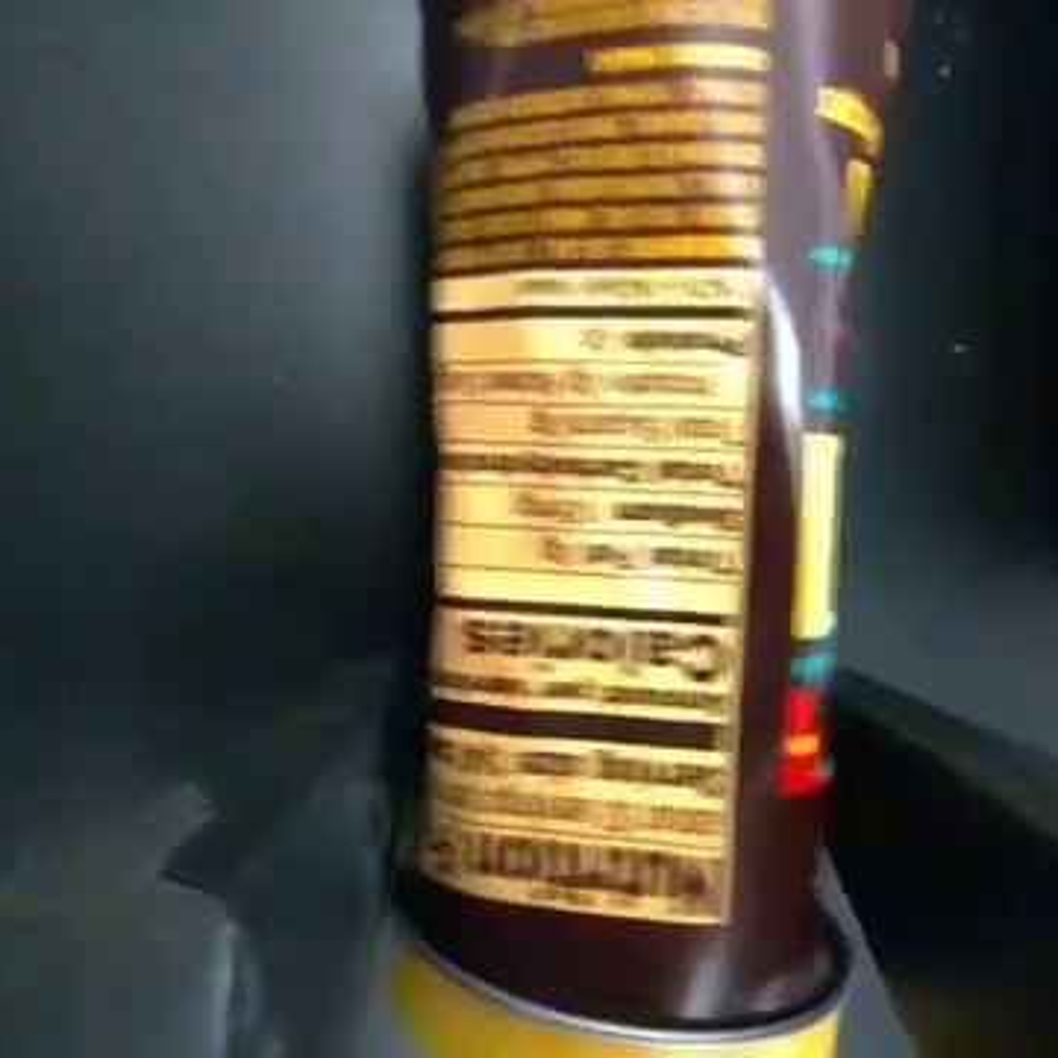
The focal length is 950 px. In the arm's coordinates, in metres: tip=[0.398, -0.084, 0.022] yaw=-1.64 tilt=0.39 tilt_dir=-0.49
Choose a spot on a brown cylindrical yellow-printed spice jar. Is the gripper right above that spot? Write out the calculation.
Brown cylindrical yellow-printed spice jar: at (630, 559)
Going straight down, the gripper lands at: (619, 693)
Error right in the picture ~ -0.006 m
Error up in the picture ~ 0.016 m
Picture right, in the arm's axes = (cos(yaw), sin(yaw)) = (cos(-1.64), sin(-1.64)) = (-0.069, -0.998)
Picture up, in the arm's axes = (-sin(yaw), cos(yaw)) = (0.998, -0.069)
Move = error right * picture right + error up * picture up = -0.006 * (-0.069, -0.998) + 0.016 * (0.998, -0.069) = (0.016, 0.005) m
New position = tip + move = (0.398, -0.084) + (0.016, 0.005) = (0.414, -0.079) m
Length of the move = sqrt(0.016**2 + 0.005**2) = 0.017 m
Lined up (within 0.02 m)? 0.017 < 0.02, so yes
